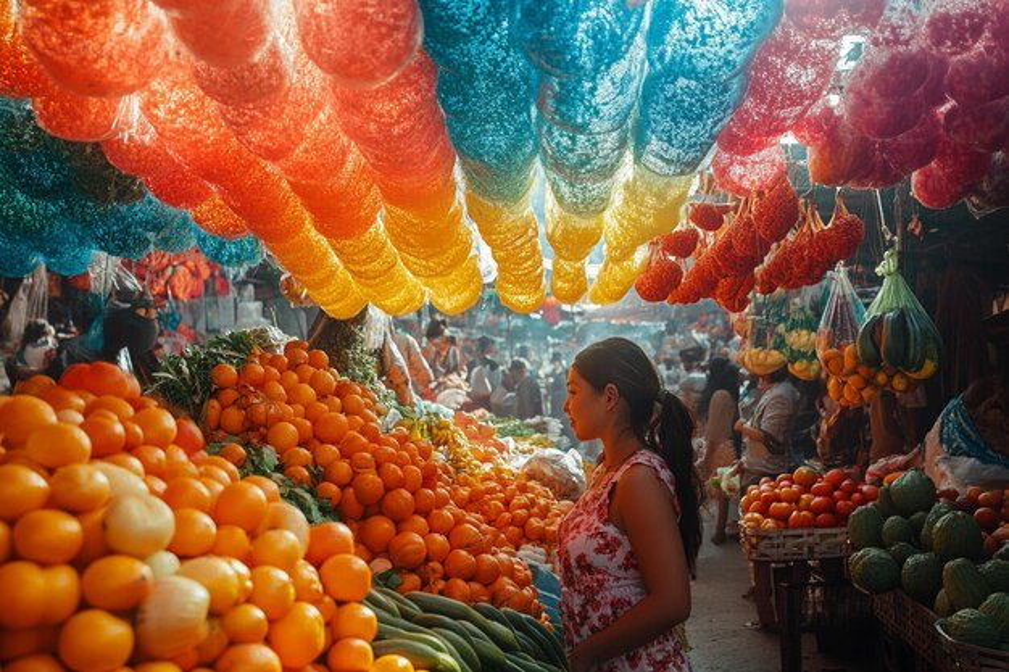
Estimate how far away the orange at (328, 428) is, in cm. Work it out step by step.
Opposite edges: (313, 428), (349, 428)
True size ≈ 15.1 cm
Size in pixels = 349 - 313 = 36 px
Focal length ≈ 770 px
Depth = focal length · true size / size in pixels = 770 · 15.1 / 36 = 323.0 cm
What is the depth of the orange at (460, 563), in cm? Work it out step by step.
Opposite edges: (444, 564), (476, 564)
True size ≈ 11.5 cm
Size in pixels = 476 - 444 = 32 px
Depth = focal length · true size / size in pixels = 770 · 11.5 / 32 = 276.7 cm
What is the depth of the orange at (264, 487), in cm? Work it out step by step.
Opposite edges: (248, 475), (280, 500)
True size ≈ 8.7 cm
Size in pixels = √((280 - 248)² + (500 - 475)²) = 41 px
Depth = focal length · true size / size in pixels = 770 · 8.7 / 41 = 163.4 cm
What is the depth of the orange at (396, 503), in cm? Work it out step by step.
Opposite edges: (381, 504), (415, 504)
True size ≈ 12.8 cm
Size in pixels = 415 - 381 = 34 px
Depth = focal length · true size / size in pixels = 770 · 12.8 / 34 = 289.9 cm
